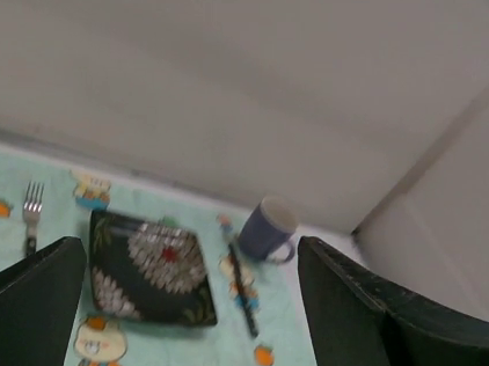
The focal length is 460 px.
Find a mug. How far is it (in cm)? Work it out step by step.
Position in the image: (270, 226)
Opposite edges: (265, 260), (270, 196)
Size in pixels = sqrt((270 - 265)**2 + (260 - 196)**2) = 64 px
Real size ~ 11.8 cm
Distance = focal length * real size / size in pixels = 460 * 11.8 / 64 = 84.8 cm
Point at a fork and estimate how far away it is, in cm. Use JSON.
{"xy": [34, 195], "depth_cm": 68.4}
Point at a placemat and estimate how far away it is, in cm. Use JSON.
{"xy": [219, 356], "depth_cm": 64.5}
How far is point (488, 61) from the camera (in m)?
0.895
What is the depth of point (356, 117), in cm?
91.6
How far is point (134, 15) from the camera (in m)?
0.679
